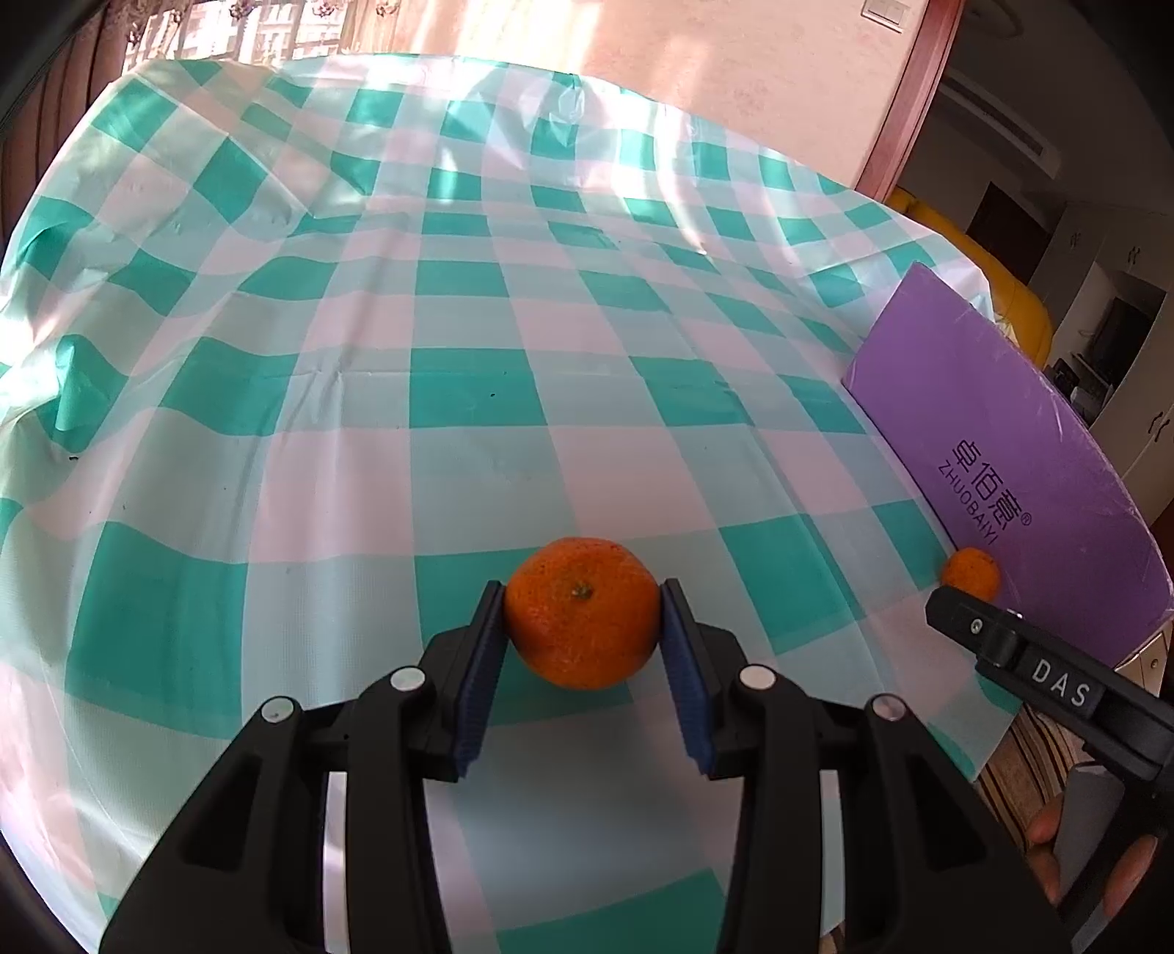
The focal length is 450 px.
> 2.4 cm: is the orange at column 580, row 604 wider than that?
yep
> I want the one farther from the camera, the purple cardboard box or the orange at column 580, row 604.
purple cardboard box
